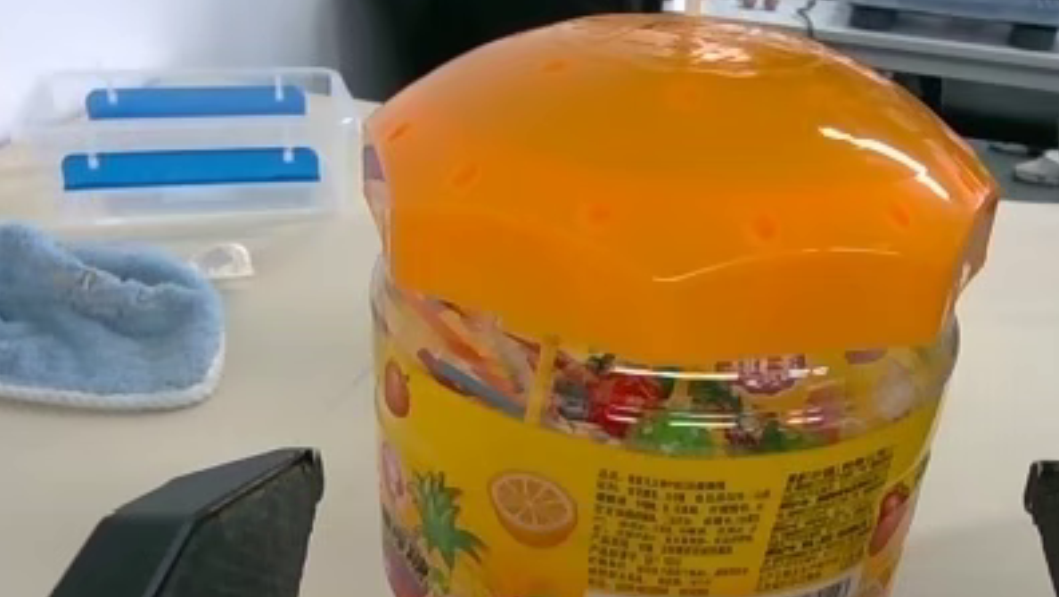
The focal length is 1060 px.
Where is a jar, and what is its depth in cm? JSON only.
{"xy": [664, 576], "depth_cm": 19.0}
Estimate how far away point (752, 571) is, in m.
0.191
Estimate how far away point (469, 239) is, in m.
0.182
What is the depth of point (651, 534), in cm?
18.5
